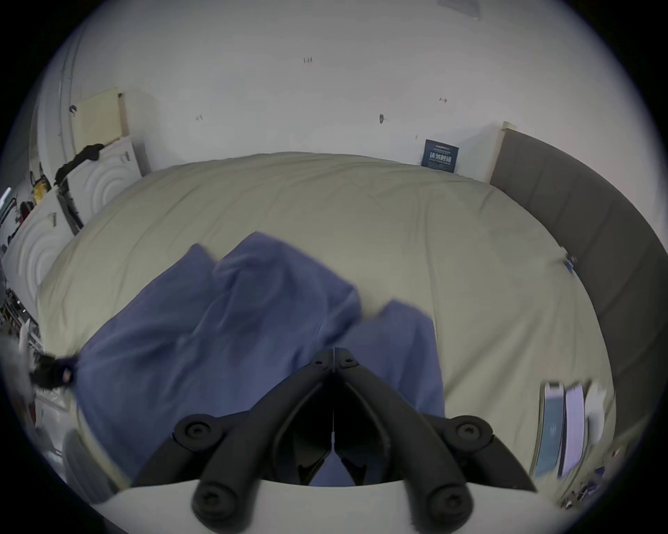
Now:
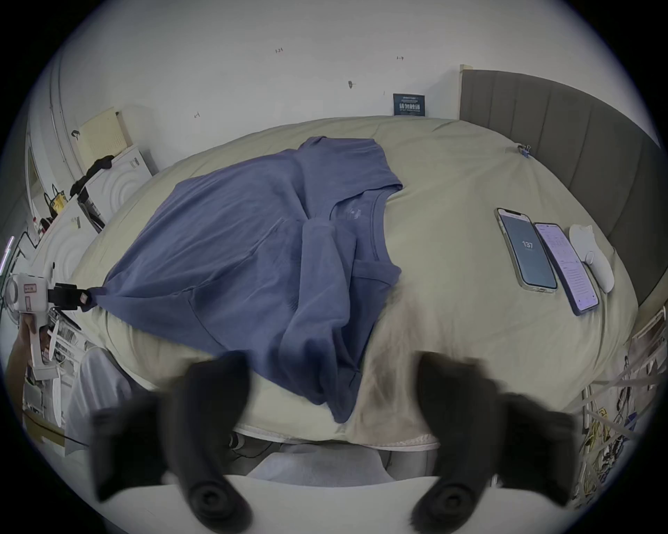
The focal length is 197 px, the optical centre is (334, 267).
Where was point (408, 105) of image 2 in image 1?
[439, 155]
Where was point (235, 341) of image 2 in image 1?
out of view
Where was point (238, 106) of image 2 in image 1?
[246, 116]
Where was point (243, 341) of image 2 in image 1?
out of view
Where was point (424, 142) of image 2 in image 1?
[480, 246]
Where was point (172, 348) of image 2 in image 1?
out of view
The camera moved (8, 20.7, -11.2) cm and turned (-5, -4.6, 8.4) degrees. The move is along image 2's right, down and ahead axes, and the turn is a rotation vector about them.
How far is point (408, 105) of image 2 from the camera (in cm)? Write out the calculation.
Same point in image 1: (439, 155)
Lens distortion: too large to triangulate
Depth ≈ 79.0 cm
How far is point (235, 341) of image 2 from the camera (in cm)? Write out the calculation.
Same point in image 1: out of view, so can't triangulate
Depth ≈ 19.1 cm
